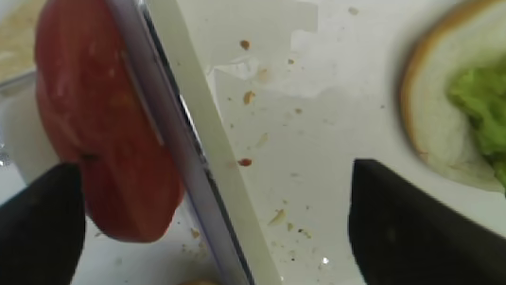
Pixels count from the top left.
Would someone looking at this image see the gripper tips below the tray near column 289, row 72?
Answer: yes
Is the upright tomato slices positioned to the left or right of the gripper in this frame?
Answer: left
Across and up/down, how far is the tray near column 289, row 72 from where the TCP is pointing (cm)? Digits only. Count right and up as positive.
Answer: (+3.2, +0.5)
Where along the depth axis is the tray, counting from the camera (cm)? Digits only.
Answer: 19.5
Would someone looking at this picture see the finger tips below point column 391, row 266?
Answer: no
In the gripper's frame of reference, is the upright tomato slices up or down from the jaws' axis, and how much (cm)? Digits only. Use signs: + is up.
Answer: +0.8
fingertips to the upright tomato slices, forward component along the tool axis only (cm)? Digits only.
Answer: 2.4
